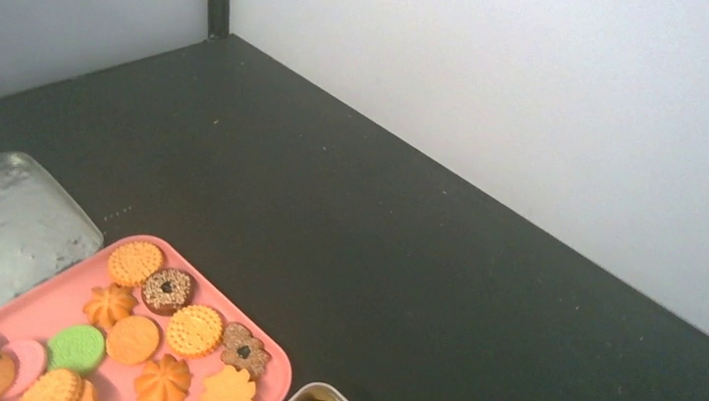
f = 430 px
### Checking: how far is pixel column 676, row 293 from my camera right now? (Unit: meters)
approx. 0.522 meters

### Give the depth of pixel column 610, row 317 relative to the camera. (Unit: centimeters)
approx. 48.7 centimeters

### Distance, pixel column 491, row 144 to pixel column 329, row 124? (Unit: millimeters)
approx. 231 millimeters

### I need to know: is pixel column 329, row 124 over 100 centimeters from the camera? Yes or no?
no

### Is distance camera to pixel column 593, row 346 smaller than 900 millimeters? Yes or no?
yes

